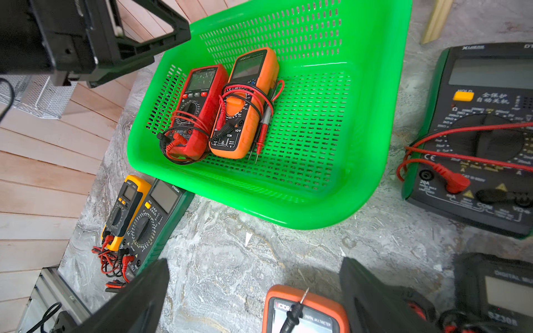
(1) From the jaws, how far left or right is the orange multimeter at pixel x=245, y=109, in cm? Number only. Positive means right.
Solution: -1.8
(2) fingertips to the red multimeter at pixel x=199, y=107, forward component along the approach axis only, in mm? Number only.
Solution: 265
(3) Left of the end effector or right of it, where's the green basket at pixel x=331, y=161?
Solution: right
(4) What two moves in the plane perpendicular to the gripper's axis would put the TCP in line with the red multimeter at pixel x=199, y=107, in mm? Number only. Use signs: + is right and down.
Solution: (-100, -26)
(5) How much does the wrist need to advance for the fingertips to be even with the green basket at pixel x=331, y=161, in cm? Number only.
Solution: 16.0
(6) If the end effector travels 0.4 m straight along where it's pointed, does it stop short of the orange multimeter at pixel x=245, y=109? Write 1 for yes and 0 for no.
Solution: 0
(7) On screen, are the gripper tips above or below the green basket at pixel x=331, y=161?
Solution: below
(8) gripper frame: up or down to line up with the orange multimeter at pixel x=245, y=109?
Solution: up
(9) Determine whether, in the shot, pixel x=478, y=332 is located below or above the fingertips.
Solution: below
